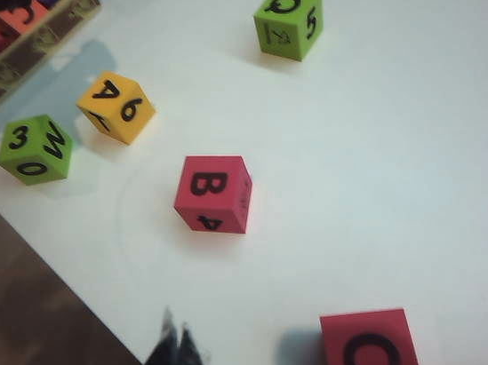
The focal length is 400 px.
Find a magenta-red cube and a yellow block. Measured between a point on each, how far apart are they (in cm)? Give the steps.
Magenta-red cube: pixel (215, 183), depth ≈ 33.0 cm
Yellow block: pixel (115, 103), depth ≈ 41.0 cm
Offset across the image ≈ 13.0 cm
Depth offset = 41.0 − 33.0 = 8.0 cm
Straight-line distance = √(offset across the image² + depth offset²) = √(13.0² + 8.0²) = 15.3 cm
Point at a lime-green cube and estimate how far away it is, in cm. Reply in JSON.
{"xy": [288, 19], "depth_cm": 40.2}
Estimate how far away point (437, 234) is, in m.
0.31
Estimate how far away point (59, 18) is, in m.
0.55
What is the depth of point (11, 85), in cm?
54.5
